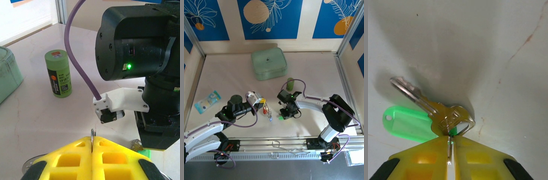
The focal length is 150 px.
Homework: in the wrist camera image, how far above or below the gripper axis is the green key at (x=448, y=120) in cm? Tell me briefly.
1.9 centimeters up in the wrist view.
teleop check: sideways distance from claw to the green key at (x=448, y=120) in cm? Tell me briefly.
For the green key at (x=448, y=120): 0.2 centimeters to the left.
